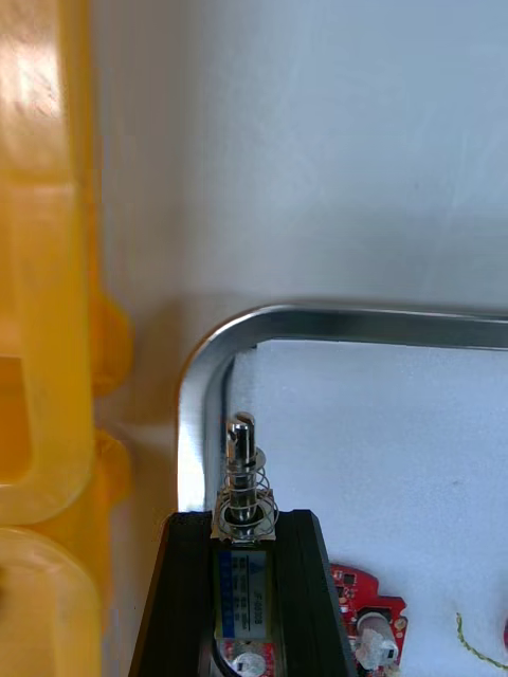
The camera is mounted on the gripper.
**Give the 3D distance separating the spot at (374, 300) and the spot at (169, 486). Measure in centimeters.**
12.5

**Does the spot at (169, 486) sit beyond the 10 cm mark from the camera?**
yes

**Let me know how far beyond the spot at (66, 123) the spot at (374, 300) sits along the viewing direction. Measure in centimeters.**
8.1

